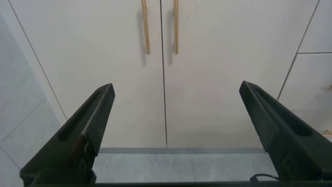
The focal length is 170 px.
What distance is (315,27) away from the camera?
1.563 ft

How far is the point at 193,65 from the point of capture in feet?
1.796

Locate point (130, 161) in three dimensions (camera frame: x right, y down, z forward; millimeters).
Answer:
(-175, 329, 839)

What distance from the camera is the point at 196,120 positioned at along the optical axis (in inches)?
26.88

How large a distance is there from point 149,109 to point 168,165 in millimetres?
337

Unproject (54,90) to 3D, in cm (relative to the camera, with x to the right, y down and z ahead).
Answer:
(-40.9, -1.7, 61.2)

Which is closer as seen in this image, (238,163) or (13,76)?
(13,76)

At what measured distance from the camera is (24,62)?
1.781 feet

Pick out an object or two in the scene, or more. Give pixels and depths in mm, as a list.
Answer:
- cabinet doors (217, 78): 573 mm

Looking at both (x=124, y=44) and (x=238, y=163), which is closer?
(x=124, y=44)

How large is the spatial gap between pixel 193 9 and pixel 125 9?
18.5 cm

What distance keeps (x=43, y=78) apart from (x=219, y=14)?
24.13 inches

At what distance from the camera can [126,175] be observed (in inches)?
31.05

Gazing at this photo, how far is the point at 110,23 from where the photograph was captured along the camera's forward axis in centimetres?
47.9

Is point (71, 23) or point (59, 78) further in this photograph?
point (59, 78)

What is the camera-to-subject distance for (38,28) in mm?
491

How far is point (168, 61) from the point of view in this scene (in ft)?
1.774

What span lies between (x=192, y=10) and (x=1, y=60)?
0.558 metres
